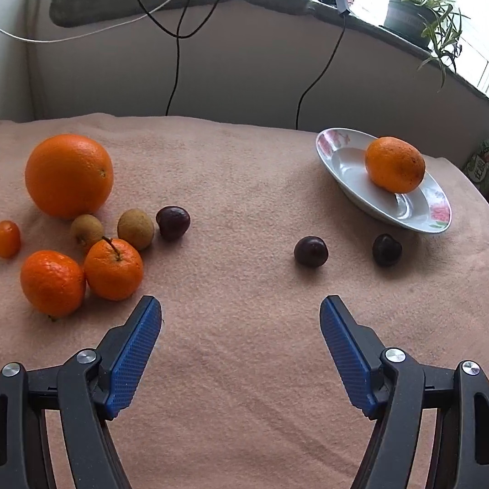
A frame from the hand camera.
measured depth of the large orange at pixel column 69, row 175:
6 in
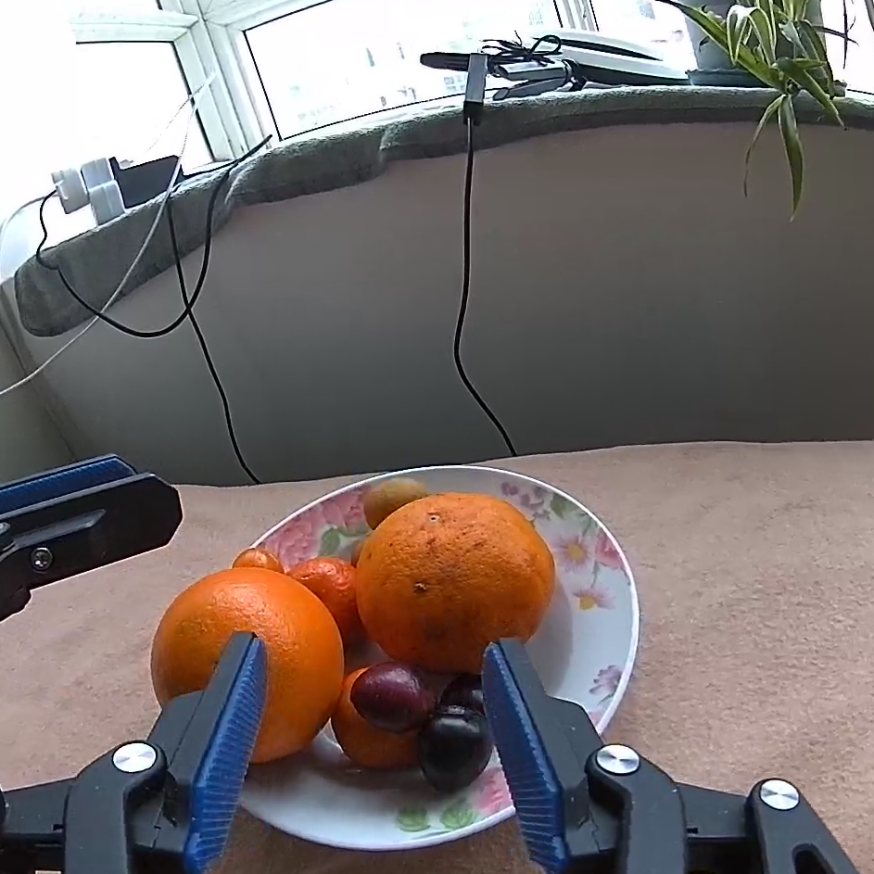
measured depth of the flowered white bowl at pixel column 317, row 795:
7 in
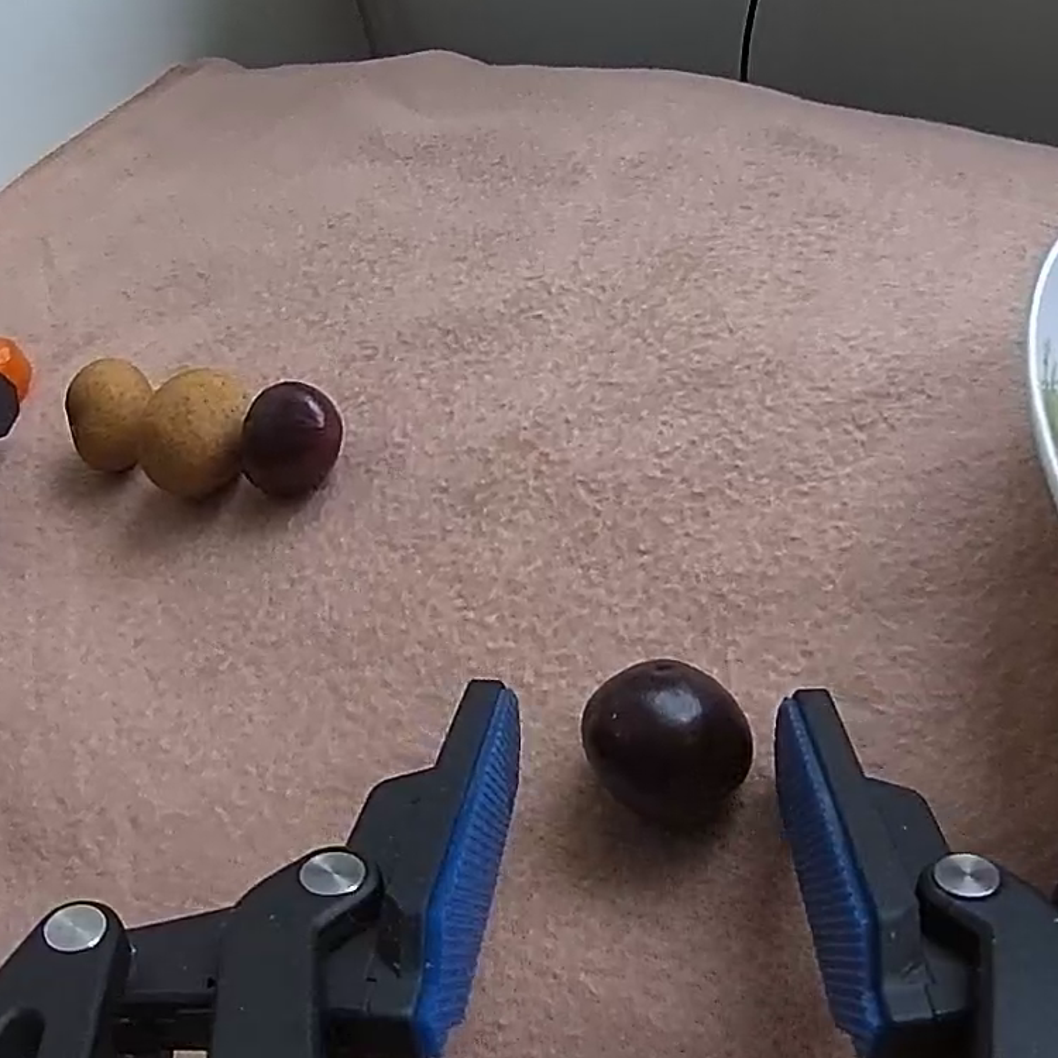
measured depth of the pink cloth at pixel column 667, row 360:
7 in
